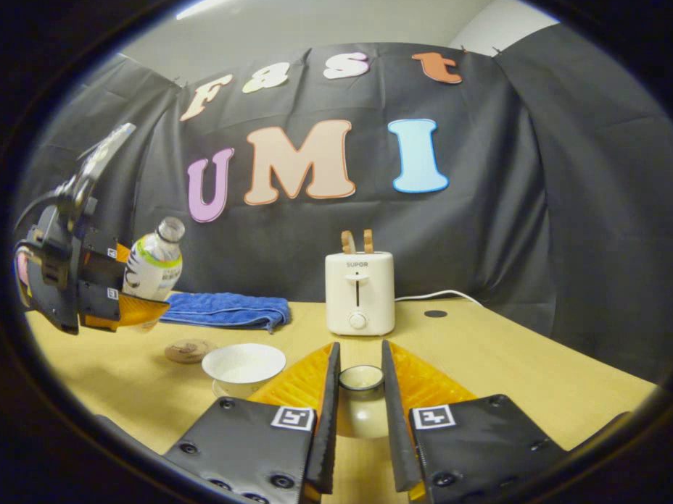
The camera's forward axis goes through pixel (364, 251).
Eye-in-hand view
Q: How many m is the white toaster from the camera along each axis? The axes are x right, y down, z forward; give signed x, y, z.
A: (-0.006, 0.041, 0.403)
